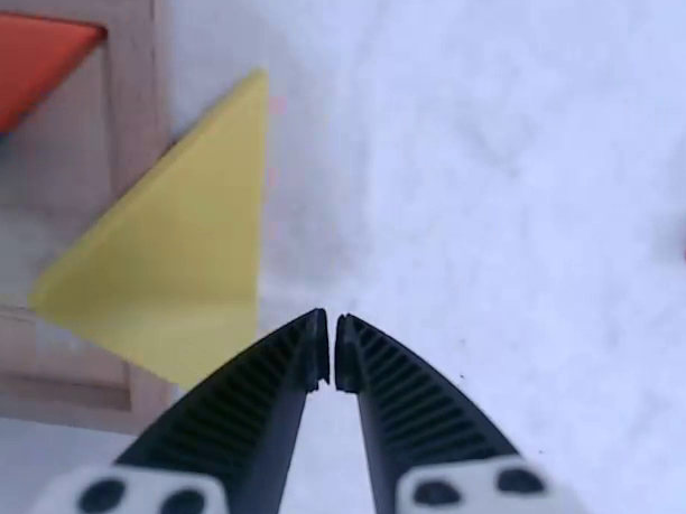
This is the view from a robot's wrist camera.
How do the spot at (189, 55) and the yellow triangle at (177, 276) compare, which is closer to the camera? The spot at (189, 55)
How far away does the spot at (252, 132) sit from the point where this was shot? 0.122 m
Compute the depth of the spot at (589, 259) in camera coordinates. 0.134 m
Give me the depth of the spot at (218, 252). 0.137 m
what is distance of the spot at (388, 91) to the camera 0.115 m
Judging from the image, how far is the spot at (554, 261) from the spot at (252, 132)? 0.085 m
Compute the depth of the spot at (554, 261) in camera coordinates. 0.135 m
